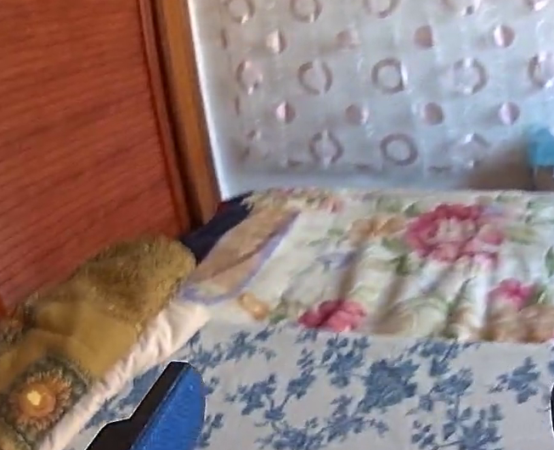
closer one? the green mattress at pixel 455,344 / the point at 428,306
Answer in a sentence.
There isn't a green mattress in this view.
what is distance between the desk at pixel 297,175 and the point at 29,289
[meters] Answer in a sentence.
I can't tell, because I don't see any desk.
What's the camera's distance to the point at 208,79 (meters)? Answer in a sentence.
Looking through the camera, the point at 208,79 is about 2.42 m away.
